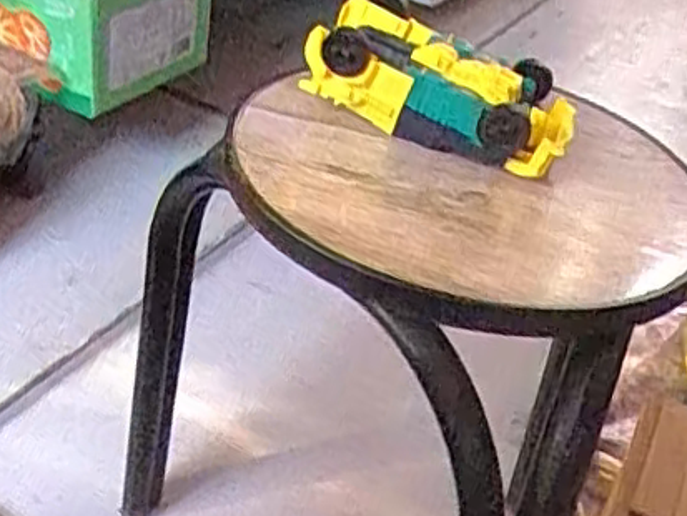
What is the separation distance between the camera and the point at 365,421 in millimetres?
994

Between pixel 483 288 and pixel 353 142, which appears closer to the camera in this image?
pixel 483 288

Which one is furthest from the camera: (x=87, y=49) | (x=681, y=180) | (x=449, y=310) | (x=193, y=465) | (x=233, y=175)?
(x=87, y=49)

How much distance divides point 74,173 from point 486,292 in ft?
2.914

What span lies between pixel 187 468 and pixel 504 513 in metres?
0.509

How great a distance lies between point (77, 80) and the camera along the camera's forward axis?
1.129m

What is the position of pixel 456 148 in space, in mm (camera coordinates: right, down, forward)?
(65, -63, 542)

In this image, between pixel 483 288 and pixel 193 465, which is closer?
pixel 483 288

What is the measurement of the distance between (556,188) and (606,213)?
1.19 inches

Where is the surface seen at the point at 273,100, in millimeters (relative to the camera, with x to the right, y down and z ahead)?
(-43, -97, 569)

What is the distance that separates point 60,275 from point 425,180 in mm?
721

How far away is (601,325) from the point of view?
0.456 meters

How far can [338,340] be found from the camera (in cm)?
103.8

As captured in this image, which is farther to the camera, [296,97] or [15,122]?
[15,122]

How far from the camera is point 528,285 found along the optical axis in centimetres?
45.3

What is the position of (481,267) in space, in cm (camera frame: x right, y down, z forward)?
(6.8, 0.5, 46.5)

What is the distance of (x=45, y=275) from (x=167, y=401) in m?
0.428

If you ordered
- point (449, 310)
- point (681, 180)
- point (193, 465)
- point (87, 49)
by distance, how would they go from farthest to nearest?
point (87, 49)
point (193, 465)
point (681, 180)
point (449, 310)

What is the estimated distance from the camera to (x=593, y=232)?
50.8 cm

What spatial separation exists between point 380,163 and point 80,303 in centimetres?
67.4

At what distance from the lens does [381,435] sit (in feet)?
3.183

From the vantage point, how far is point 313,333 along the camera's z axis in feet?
3.491

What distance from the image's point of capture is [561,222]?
0.506m
